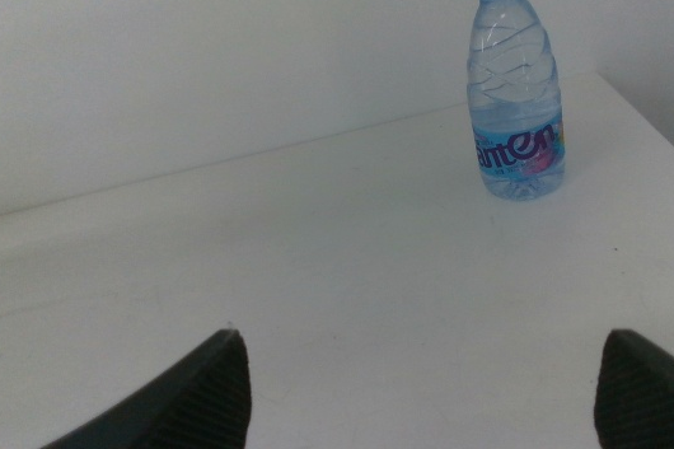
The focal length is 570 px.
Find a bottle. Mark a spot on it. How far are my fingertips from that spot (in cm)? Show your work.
Where the fingertips would meet: at (420, 378), depth ≈ 11.9 cm
Bottle: at (513, 87), depth ≈ 39.1 cm
Ahead = object depth − fingertip depth = 39.1 − 11.9 = 27.2 cm
Right of the fingertips ≈ 8.0 cm
Down from the fingertips ≈ -12.4 cm
Distance = √(ahead² + right² + down²) = √(27.2² + 8.0² + (-12.4)²) = 30.9 cm
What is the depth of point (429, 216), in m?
0.450
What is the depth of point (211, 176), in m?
0.611
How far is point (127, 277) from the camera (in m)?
0.475
